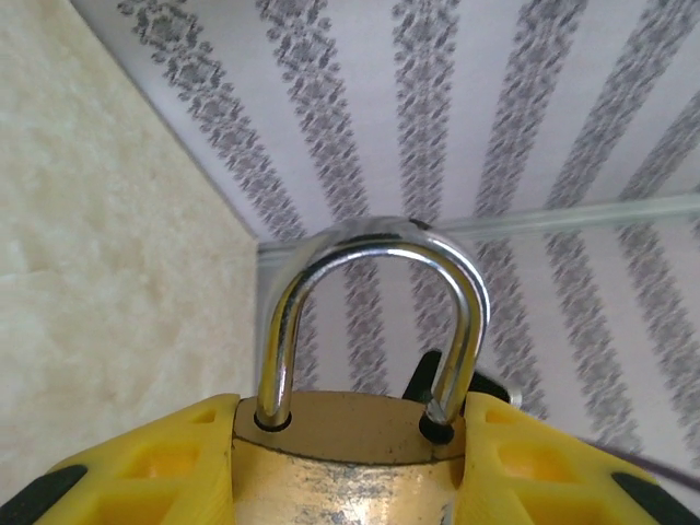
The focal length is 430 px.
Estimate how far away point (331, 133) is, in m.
0.613
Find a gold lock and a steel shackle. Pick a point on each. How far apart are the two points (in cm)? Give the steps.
Gold lock: at (356, 458), depth ≈ 7.2 cm
Steel shackle: at (399, 237), depth ≈ 6.7 cm
Gap across the image ≈ 3.7 cm
Depth gap = 7.2 - 6.7 = 0.5 cm
Straight-line distance = √(gap across the image² + depth gap²) = √(3.7² + 0.5²) = 3.7 cm
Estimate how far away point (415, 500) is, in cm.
7.5
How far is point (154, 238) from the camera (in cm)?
50.5
